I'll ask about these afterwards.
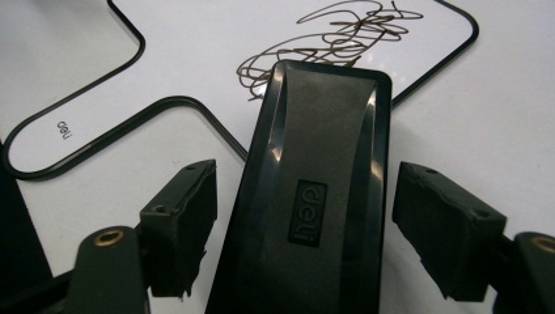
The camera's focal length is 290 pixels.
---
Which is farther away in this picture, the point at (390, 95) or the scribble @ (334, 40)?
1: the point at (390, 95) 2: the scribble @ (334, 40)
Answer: 2: the scribble @ (334, 40)
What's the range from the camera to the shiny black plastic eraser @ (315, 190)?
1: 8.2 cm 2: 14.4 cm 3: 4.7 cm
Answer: 1: 8.2 cm
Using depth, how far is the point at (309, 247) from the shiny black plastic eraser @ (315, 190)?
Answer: 1.6 cm.
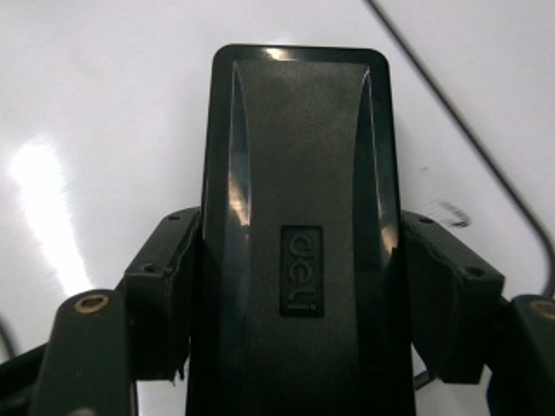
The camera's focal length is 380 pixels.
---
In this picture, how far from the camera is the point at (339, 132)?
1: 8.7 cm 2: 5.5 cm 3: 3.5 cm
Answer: 1: 8.7 cm
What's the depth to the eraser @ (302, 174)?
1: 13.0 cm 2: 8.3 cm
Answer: 2: 8.3 cm
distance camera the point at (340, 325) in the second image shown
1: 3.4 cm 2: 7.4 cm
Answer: 2: 7.4 cm
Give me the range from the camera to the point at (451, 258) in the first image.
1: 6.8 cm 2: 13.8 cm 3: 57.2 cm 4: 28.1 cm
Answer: 1: 6.8 cm
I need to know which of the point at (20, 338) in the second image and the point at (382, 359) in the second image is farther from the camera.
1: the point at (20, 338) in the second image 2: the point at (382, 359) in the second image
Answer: 1: the point at (20, 338) in the second image
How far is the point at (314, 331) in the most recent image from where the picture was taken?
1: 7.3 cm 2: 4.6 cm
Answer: 1: 7.3 cm
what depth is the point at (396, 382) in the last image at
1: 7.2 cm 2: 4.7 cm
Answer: 1: 7.2 cm
